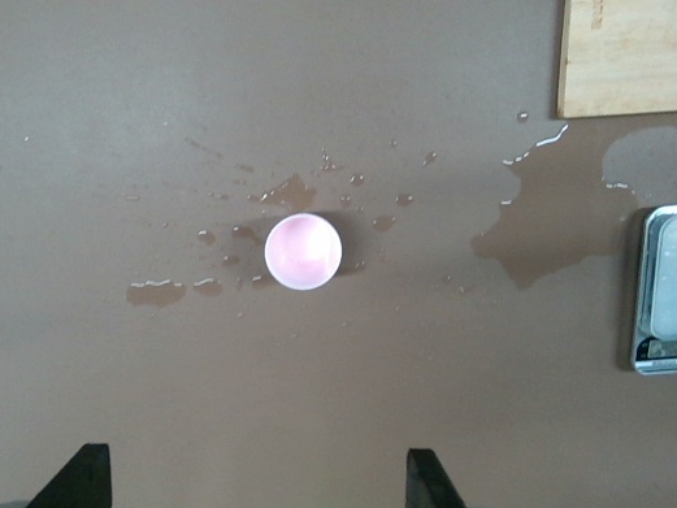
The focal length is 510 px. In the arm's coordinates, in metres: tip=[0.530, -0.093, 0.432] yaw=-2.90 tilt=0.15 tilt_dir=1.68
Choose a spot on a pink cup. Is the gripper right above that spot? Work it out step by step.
Pink cup: pixel (303, 248)
Spot straight below the gripper: (289, 250)
Error right in the picture ≈ 0.016 m
Error up in the picture ≈ 0.010 m
Picture right, in the arm's axes = (cos(yaw), sin(yaw)) = (cos(-2.90), sin(-2.90)) = (-0.971, -0.239)
Picture up, in the arm's axes = (-sin(yaw), cos(yaw)) = (0.239, -0.971)
Move = error right × picture right + error up × picture up = 0.016 × (-0.971, -0.239) + 0.010 × (0.239, -0.971) = (-0.013, -0.014) m
Target = tip + move = (0.530, -0.093) + (-0.013, -0.014) = (0.517, -0.107) m
Length of the move = √((-0.013)² + (-0.014)²) = 0.019 m
Lined up (within 0.02 m)? 0.019 < 0.02, so yes
